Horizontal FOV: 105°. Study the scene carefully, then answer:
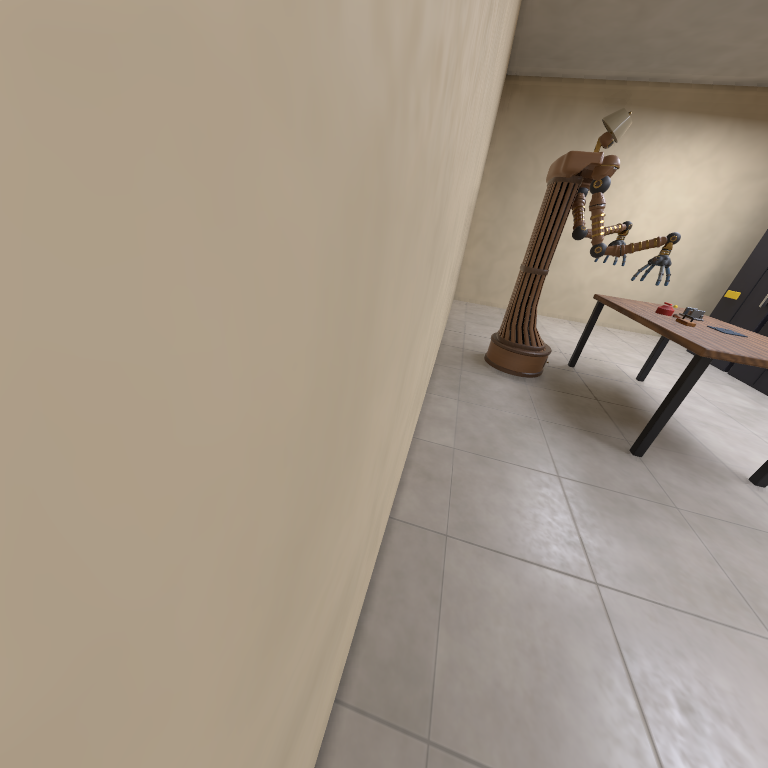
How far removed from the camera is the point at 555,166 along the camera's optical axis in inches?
88.97

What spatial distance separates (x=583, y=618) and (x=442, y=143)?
153.1 cm

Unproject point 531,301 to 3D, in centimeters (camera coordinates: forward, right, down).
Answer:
(267.1, 134.3, -75.1)

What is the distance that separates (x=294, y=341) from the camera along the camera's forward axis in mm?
144

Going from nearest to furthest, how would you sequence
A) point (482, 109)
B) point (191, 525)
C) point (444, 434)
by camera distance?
point (191, 525), point (482, 109), point (444, 434)

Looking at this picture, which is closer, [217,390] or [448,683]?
[217,390]

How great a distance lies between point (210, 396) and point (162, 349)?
0.025 meters

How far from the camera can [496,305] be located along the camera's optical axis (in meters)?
5.675

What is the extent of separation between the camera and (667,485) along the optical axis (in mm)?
1786

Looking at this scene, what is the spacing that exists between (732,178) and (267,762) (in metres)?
7.123

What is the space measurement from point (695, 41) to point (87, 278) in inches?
229.36

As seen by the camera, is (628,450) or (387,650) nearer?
(387,650)

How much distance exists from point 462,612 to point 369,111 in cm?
135.2

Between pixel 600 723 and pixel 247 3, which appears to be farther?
pixel 600 723

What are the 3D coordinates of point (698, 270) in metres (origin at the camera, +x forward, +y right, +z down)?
(4.668, 5.004, -1.806)

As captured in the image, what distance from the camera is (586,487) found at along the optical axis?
1686 mm

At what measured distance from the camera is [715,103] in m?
3.881

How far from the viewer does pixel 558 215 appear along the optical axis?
7.711 feet

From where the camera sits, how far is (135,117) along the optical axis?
60 mm

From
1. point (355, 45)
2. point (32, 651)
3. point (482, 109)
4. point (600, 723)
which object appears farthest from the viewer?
point (482, 109)

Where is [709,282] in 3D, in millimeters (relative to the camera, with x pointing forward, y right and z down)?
(4698, 5212, -1625)

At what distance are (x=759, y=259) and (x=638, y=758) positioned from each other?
5.702 meters

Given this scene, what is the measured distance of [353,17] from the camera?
5.06 inches
